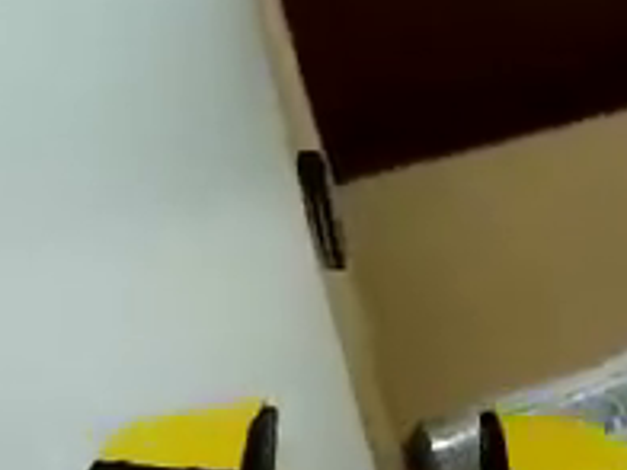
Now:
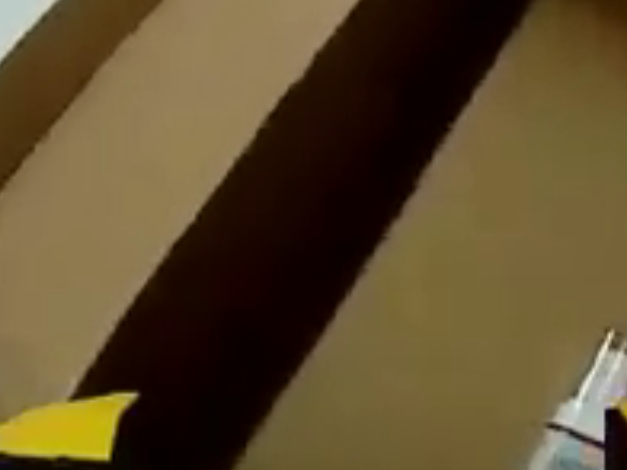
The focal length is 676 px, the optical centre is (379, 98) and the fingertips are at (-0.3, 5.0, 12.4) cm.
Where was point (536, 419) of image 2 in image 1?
out of view
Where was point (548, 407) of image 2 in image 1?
out of view
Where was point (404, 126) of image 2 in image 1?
out of view
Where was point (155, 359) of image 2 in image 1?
[358, 12]
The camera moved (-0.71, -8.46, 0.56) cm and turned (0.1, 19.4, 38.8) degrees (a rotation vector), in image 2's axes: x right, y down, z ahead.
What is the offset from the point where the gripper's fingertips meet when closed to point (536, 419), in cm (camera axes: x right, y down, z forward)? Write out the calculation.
Match in image 1: out of view, so can't triangulate
Estimated depth ≈ 22.8 cm
Right of the camera ≈ 5.9 cm
Down from the camera ≈ 12.0 cm
From the fingertips = (right, down, depth) − fingertips = (5.9, 12.0, 22.8) − (-0.3, 5.0, 12.4) = (6.2, 7.0, 10.4) cm
Would the fingertips close on that exact spot? no
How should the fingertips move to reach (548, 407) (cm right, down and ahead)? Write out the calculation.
Match in image 1: out of view, so can't triangulate
Estimated depth ≈ 23.0 cm
Right of the camera ≈ 6.4 cm
Down from the camera ≈ 11.6 cm
From the fingertips = (right, down, depth) − fingertips = (6.4, 11.6, 23.0) − (-0.3, 5.0, 12.4) = (6.7, 6.6, 10.6) cm
Would the fingertips close on that exact spot? no
